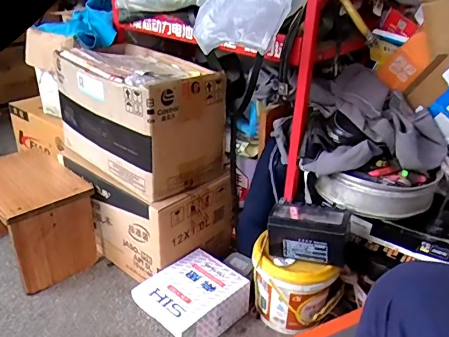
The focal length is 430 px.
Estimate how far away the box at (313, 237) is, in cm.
85.3
